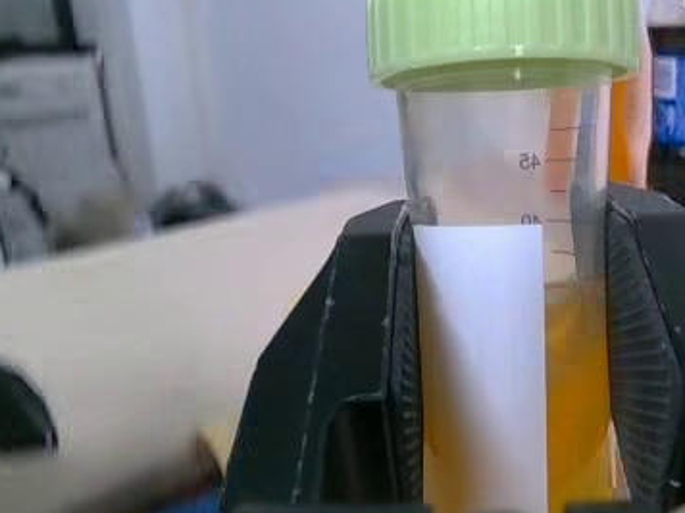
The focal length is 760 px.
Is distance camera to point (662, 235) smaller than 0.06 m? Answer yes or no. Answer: no
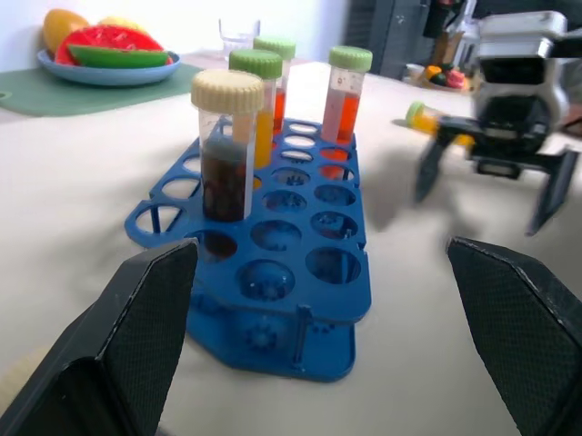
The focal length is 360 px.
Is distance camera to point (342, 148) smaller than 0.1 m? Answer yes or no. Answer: no
